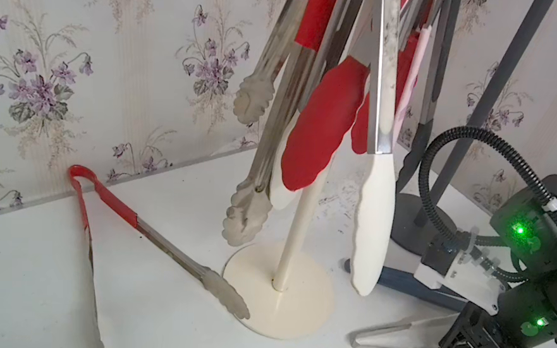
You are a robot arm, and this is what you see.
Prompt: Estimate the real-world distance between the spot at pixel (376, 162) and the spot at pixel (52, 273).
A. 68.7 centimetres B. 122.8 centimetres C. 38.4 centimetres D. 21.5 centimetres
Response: C

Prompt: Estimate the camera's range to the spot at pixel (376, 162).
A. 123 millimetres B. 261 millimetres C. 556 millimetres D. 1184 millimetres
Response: B

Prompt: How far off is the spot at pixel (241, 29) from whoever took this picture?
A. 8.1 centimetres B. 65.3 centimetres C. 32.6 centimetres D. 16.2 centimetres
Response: B

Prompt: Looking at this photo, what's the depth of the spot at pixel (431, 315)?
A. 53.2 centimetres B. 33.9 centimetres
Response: A

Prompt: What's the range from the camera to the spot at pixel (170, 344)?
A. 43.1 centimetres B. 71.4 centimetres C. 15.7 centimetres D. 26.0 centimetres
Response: A

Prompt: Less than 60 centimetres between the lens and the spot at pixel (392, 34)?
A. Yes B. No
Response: A

